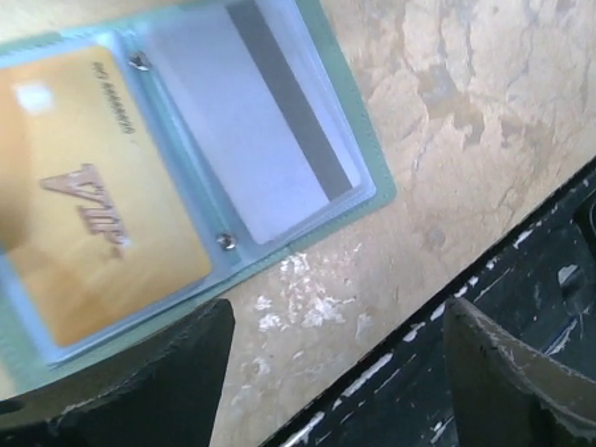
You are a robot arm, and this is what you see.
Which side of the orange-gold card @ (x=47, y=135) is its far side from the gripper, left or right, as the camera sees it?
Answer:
left
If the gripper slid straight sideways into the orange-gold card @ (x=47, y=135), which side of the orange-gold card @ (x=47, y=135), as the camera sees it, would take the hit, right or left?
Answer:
right
